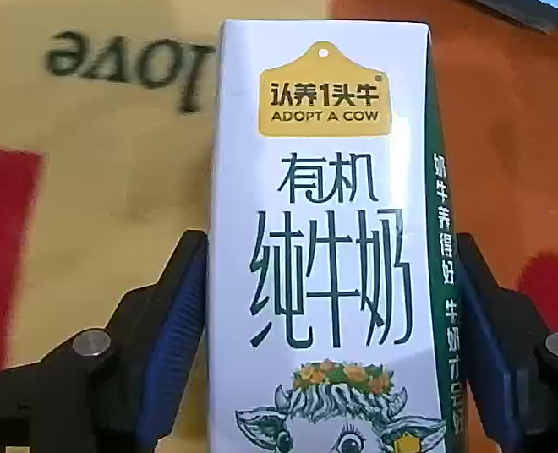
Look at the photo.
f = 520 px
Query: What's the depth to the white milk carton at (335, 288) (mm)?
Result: 100
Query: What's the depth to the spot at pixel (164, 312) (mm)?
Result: 94
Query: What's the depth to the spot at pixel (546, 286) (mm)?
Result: 167
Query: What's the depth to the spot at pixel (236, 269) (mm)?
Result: 102
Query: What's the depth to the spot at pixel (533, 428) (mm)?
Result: 69
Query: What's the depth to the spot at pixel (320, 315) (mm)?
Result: 99
